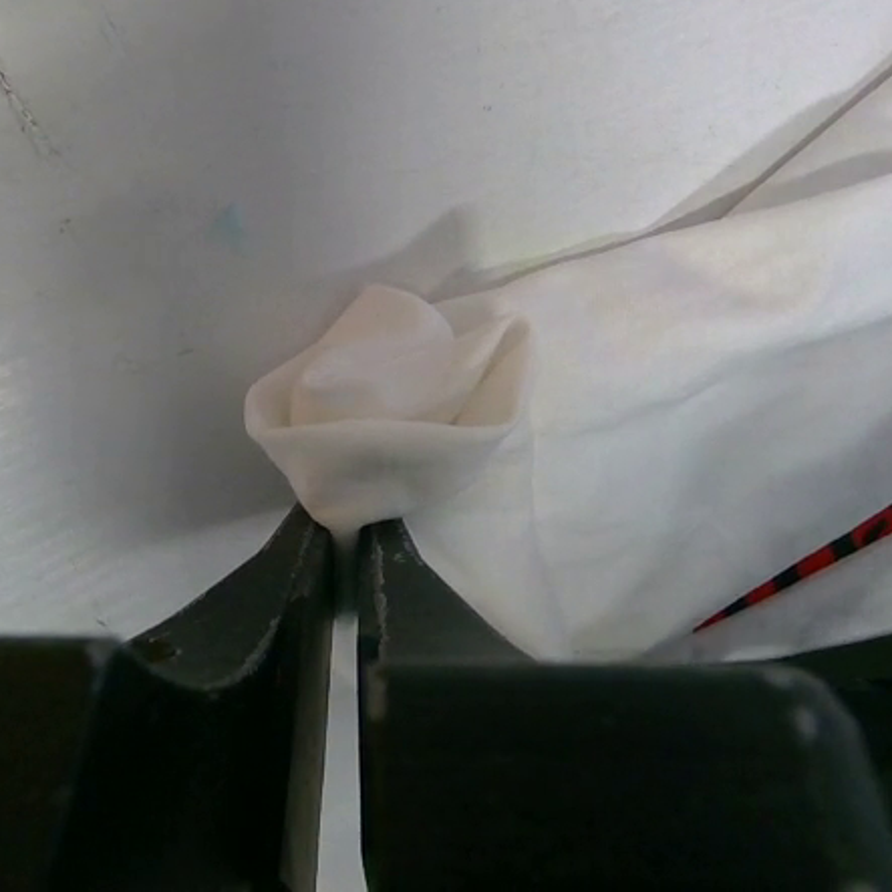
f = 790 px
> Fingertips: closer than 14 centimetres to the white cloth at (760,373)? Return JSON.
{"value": true}
